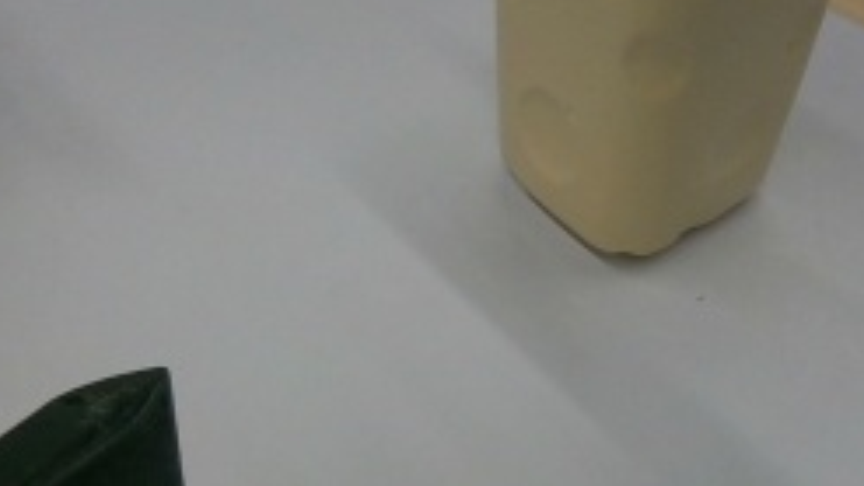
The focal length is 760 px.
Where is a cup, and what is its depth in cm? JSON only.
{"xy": [655, 78], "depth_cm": 20.4}
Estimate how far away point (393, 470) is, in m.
0.229
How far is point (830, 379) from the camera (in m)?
0.242
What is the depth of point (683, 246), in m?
0.277
